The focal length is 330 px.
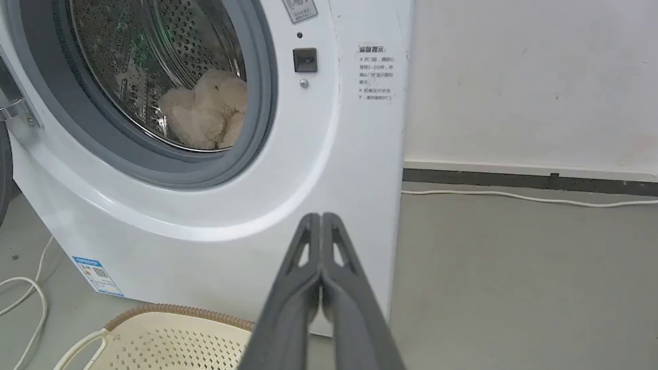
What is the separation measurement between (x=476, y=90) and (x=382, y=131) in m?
0.591

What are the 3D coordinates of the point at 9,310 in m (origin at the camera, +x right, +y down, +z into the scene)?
(-0.720, 0.283, 0.668)

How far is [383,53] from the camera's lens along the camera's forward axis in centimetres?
28.6

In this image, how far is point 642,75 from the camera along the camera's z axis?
71.5 centimetres

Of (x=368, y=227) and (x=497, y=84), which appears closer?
(x=368, y=227)

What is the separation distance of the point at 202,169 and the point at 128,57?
29.5cm

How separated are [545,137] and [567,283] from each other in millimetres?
361

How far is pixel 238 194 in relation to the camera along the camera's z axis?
17.24 inches

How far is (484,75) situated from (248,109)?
637 millimetres

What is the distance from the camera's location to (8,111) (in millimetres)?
410

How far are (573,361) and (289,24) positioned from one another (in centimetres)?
65.7

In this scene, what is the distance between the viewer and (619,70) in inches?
28.31

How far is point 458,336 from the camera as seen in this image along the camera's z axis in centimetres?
58.0

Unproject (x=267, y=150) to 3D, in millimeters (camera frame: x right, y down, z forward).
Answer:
(-73, -41, 390)

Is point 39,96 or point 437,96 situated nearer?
point 39,96

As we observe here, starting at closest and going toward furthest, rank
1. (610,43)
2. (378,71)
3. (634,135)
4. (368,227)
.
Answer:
1. (378,71)
2. (368,227)
3. (610,43)
4. (634,135)

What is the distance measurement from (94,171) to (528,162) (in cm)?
95.3

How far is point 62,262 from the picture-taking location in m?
0.781

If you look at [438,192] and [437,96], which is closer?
[437,96]

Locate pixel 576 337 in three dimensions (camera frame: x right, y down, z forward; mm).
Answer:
(428, 264, 563)

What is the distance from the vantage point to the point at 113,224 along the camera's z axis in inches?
19.99

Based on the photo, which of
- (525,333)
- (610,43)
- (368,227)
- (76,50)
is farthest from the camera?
(610,43)

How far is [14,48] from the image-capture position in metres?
0.386
